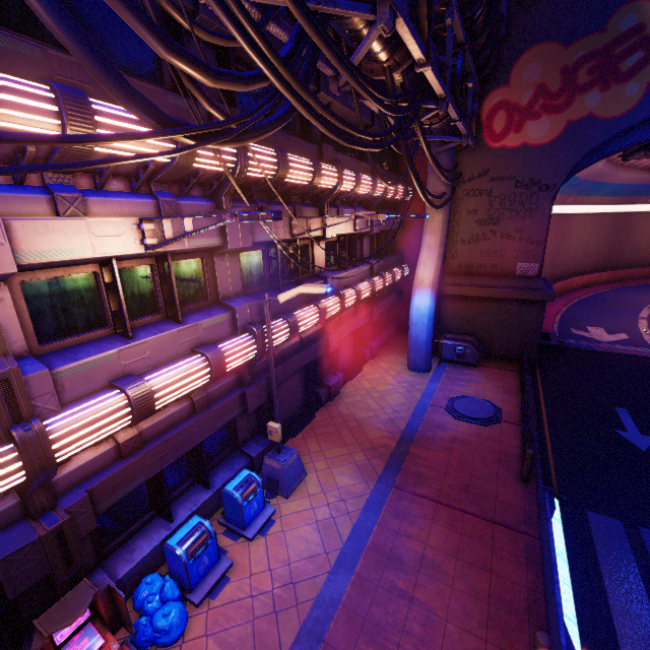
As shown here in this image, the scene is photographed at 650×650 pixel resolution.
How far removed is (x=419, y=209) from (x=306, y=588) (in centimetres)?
1939

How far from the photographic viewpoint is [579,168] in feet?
53.9

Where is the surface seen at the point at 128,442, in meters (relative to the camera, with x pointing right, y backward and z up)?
(-4.05, -6.70, -2.42)

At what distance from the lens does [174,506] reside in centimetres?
822

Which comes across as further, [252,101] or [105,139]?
[252,101]

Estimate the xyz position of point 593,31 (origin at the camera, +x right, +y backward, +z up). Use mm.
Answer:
(10900, -13188, 11889)

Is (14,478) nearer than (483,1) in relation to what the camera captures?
Yes

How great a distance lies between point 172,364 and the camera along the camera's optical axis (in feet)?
22.9

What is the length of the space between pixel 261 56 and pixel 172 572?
9.34 metres

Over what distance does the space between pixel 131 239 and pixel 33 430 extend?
3478 millimetres

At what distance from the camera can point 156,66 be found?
6.84 m

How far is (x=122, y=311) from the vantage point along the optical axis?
6277 mm

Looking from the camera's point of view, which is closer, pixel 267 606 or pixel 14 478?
pixel 14 478

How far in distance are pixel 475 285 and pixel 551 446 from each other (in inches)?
348

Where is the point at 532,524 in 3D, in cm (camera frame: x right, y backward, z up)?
(527, -825, -507)

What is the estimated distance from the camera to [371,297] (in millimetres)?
17781

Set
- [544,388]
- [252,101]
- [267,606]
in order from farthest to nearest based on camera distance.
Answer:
[544,388], [252,101], [267,606]

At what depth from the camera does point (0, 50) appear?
432 cm

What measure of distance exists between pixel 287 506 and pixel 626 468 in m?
10.6

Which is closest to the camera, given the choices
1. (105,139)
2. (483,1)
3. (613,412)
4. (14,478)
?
(105,139)

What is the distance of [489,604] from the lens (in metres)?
6.58

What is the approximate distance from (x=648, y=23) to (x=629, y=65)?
1.31 m

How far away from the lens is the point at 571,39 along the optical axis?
1355 centimetres
